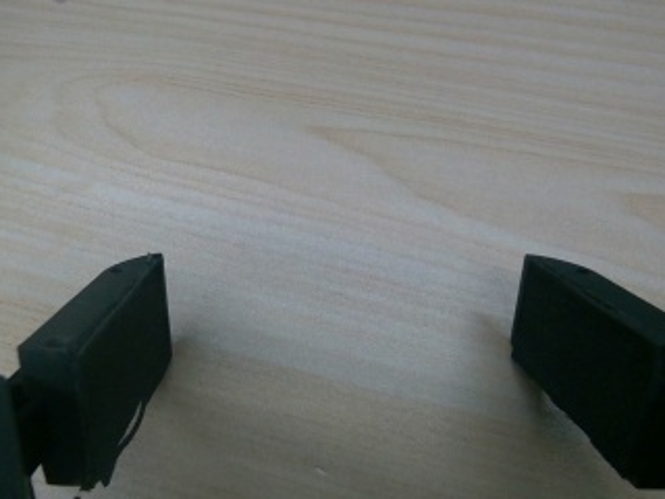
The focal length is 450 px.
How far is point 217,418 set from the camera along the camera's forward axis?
9.5 centimetres

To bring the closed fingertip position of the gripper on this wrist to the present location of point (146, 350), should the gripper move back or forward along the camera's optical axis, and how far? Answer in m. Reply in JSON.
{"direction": "back", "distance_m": 0.037}

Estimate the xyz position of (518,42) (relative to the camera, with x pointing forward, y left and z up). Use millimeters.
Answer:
(158, -63, 70)

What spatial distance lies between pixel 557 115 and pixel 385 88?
53mm

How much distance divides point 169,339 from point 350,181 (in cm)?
6.4

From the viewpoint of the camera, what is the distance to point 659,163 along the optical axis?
0.135 m

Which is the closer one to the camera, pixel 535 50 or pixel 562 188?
pixel 562 188

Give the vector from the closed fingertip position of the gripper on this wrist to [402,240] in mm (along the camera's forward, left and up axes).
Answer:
(5, -17, 11)

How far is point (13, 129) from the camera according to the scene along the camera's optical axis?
0.129m

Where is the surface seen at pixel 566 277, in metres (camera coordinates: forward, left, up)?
(0.081, -0.040, -0.005)

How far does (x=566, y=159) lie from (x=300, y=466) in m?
0.110

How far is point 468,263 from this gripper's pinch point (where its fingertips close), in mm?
34

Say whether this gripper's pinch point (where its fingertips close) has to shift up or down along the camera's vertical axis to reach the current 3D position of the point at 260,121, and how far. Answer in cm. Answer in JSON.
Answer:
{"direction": "up", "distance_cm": 4.7}

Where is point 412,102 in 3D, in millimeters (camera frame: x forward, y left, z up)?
(142, -24, 45)

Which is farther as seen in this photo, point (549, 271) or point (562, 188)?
point (562, 188)

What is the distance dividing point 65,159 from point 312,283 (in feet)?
0.267

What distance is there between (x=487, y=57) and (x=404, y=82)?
0.031 metres

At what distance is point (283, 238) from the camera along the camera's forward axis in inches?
4.58

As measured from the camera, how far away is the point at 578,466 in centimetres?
9.5

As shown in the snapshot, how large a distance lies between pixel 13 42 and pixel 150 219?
9.4cm

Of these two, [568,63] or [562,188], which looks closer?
[562,188]

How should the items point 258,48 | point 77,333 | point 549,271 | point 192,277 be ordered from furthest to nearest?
point 258,48, point 192,277, point 549,271, point 77,333

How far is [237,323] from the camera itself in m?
0.105

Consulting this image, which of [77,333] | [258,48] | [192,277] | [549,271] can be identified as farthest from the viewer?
[258,48]

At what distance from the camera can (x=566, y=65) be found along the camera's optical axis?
0.153 meters

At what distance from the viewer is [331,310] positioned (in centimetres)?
10.8

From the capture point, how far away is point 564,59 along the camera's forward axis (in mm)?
154
